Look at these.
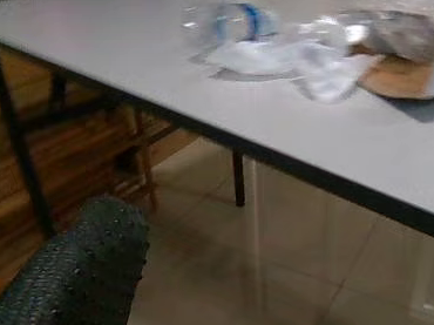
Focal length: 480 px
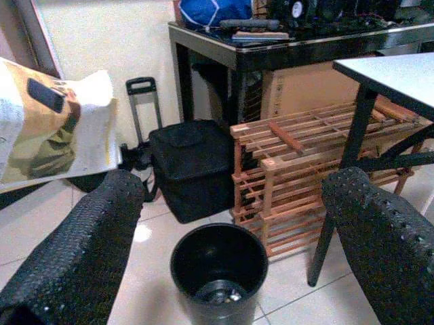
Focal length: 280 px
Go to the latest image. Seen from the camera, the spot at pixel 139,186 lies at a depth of 9.3 cm.
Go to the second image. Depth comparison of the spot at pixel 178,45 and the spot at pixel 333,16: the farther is the spot at pixel 178,45.
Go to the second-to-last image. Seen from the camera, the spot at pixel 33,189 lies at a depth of 99.9 cm.
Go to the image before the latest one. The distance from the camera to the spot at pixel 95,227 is 8.0 cm.
